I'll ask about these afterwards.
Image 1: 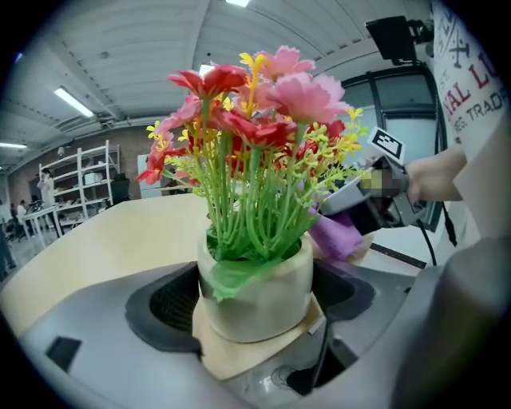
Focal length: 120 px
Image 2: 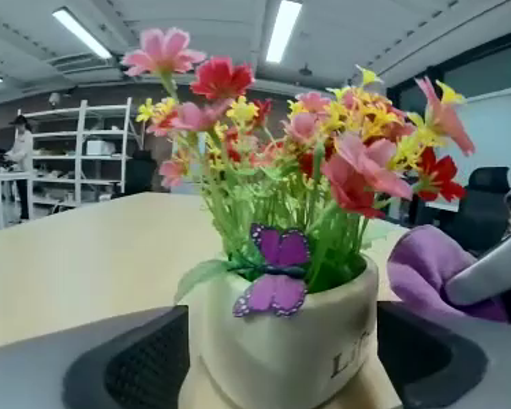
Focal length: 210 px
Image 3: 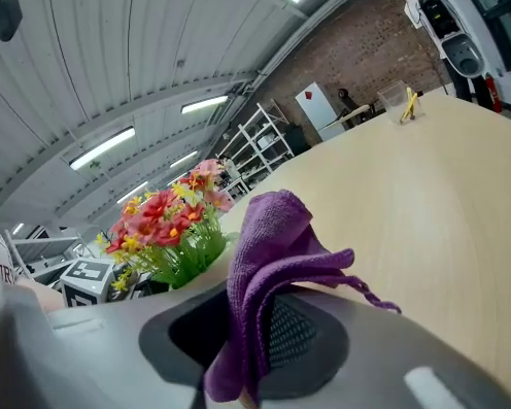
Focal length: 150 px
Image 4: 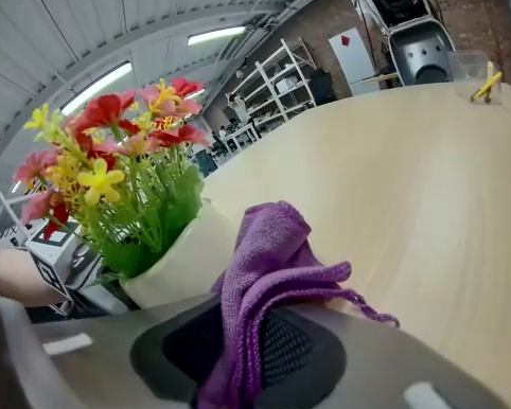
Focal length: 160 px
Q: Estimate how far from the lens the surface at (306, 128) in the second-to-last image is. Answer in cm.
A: 366.6
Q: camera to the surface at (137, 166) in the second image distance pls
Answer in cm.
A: 304.9
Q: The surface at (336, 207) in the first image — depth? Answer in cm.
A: 13.8
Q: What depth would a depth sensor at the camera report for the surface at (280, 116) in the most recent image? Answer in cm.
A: 426.1
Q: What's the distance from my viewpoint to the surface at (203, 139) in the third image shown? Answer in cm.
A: 514.1
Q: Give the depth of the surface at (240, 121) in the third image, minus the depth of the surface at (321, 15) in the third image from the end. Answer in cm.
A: 290.7
